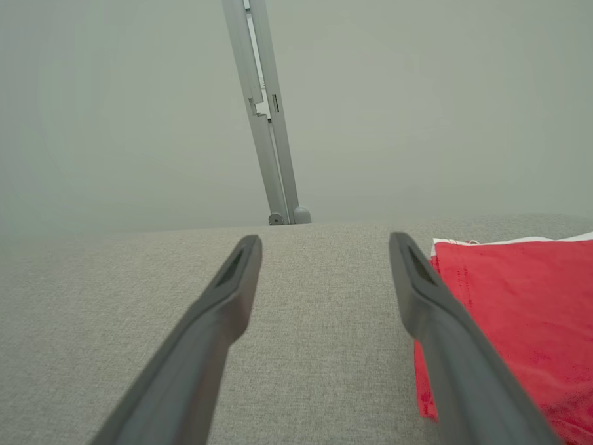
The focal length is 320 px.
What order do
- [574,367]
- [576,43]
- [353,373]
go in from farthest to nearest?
1. [576,43]
2. [353,373]
3. [574,367]

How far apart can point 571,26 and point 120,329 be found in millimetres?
782

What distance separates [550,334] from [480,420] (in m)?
0.153

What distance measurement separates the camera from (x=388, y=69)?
1.942 ft

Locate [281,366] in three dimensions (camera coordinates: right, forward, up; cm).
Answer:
(-1.1, 24.8, -11.0)

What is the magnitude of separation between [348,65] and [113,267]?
20.38 inches

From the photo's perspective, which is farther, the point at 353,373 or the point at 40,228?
the point at 40,228

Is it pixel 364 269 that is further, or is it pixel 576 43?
pixel 576 43

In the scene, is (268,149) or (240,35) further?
(268,149)

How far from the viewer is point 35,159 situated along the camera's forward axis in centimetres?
83.9

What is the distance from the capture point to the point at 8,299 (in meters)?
0.394

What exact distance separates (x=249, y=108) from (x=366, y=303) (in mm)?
519

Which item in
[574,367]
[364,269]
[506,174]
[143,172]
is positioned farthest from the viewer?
[143,172]

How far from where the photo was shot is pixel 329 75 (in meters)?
0.618

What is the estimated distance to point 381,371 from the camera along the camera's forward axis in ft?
0.753

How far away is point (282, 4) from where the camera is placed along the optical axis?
576 mm

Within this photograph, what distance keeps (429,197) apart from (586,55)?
0.364m

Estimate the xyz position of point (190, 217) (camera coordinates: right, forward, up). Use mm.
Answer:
(-269, 835, 11)

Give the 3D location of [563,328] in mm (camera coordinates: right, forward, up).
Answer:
(145, 167, -58)

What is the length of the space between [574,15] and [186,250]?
718mm

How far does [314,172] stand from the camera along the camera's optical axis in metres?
0.724

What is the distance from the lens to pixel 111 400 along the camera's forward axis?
0.247m

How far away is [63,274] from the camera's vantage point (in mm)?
424
